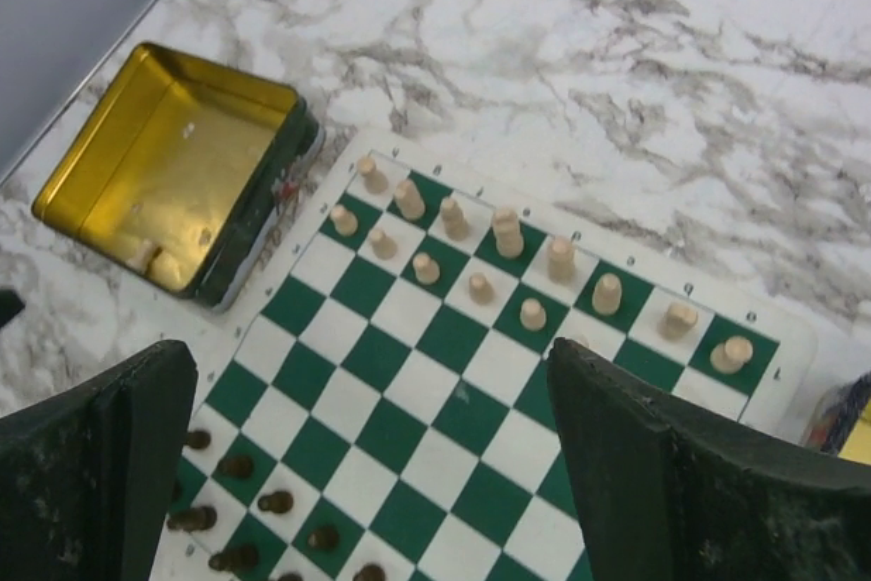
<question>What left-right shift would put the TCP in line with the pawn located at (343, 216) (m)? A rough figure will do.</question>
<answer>Left: 0.03 metres.</answer>
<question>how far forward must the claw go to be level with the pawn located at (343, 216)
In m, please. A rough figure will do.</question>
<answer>0.23 metres.</answer>
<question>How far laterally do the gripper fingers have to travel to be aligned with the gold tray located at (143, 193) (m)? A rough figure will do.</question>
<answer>Left: 0.20 metres.</answer>
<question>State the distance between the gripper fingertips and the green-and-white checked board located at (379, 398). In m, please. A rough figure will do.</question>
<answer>0.26 metres.</answer>
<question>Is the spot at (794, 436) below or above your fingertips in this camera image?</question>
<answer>Below.</answer>
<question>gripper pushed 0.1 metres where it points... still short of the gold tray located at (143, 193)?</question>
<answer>Yes.</answer>
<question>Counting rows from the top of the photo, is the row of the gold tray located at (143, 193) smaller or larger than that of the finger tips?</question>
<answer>Smaller.</answer>
